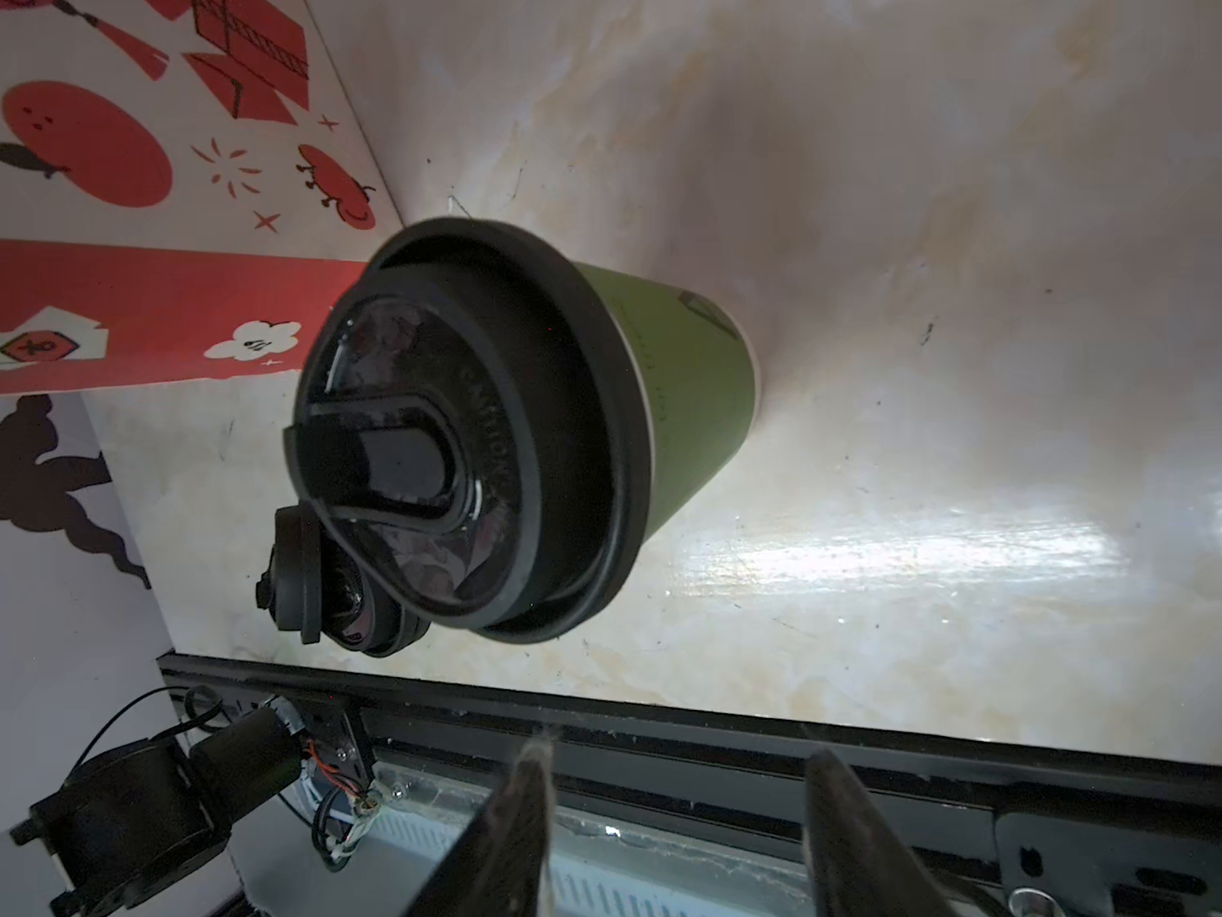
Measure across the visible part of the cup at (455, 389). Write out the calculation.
Physical size ~ 7.8 cm
Opposite edges: (343, 295), (641, 546)
Size in pixels = sqrt((641 - 343)**2 + (546 - 295)**2) = 390 px
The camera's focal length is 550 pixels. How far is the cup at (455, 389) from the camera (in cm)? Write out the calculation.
Distance from the camera = focal length * physical size / size in pixels = 550 * 7.8 / 390 = 11.0 cm
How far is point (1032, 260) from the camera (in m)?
0.15
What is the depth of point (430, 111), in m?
0.25
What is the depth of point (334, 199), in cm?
24.2
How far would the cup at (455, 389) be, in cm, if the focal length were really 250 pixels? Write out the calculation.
Distance from the camera = focal length * physical size / size in pixels = 250 * 7.8 / 390 = 5.0 cm
